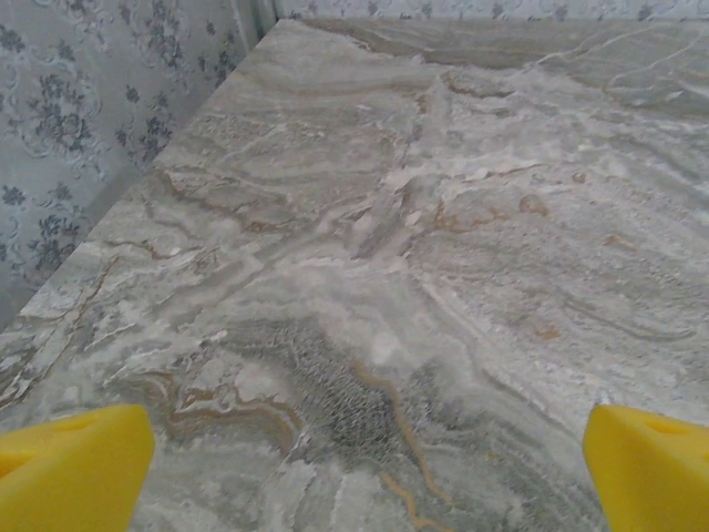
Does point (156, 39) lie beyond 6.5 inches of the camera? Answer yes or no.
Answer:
yes
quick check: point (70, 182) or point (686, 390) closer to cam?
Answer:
point (686, 390)
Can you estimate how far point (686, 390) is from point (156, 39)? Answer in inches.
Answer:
15.6 inches
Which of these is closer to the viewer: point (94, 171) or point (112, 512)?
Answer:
point (112, 512)
